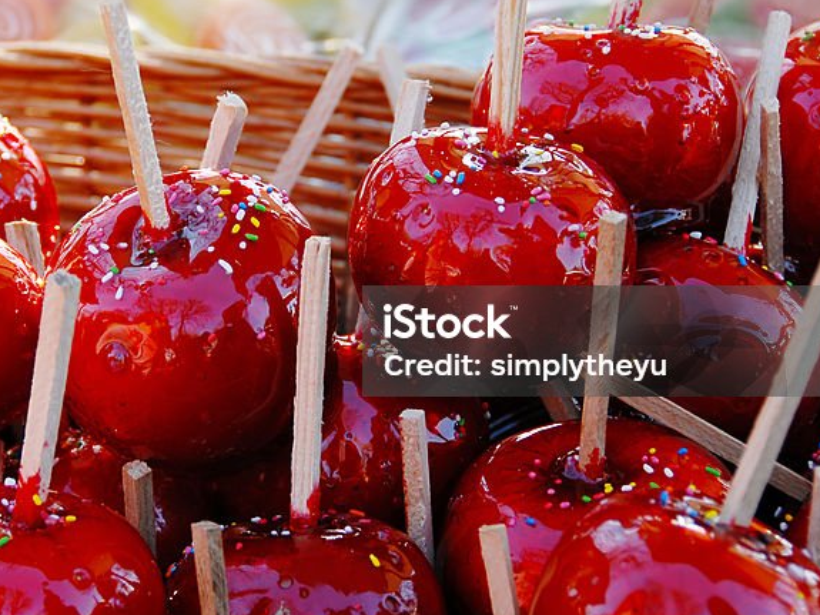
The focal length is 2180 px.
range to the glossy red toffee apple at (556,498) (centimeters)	52.9
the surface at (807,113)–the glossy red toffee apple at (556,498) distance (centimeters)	14.3
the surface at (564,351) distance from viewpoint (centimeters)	55.5
